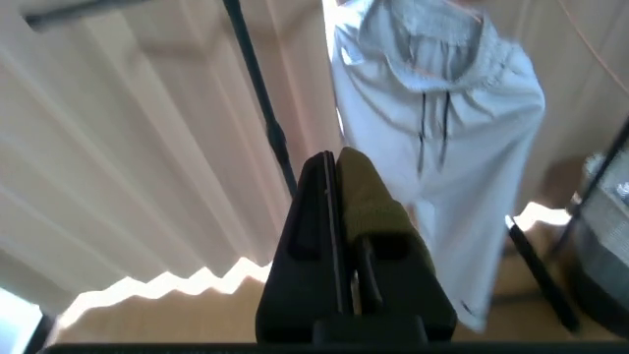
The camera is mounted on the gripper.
Point (287, 45) sits 674 mm from the camera.
The camera sees point (295, 138) at a depth of 839 mm.
In this image, the depth of point (402, 151) is roughly 722 mm.
A string stretched from point (402, 151) to point (85, 259) would measure 1130 mm.
The camera is separated from point (85, 259) by 1117 mm.
